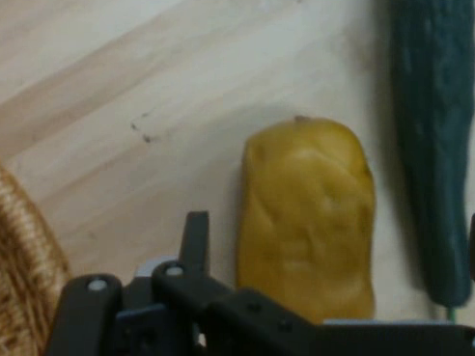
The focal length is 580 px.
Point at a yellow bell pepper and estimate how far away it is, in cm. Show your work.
Position in the image: (308, 182)
Edges: (242, 219), (373, 220)
Size in the image = √((373 - 242)² + (220 - 219)²) = 131 px
Physical size ≈ 4.9 cm
Depth = focal length · physical size / size in the image = 580 · 4.9 / 131 = 21.7 cm
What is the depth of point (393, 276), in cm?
25.6
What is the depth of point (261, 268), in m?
0.214
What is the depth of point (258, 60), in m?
0.270
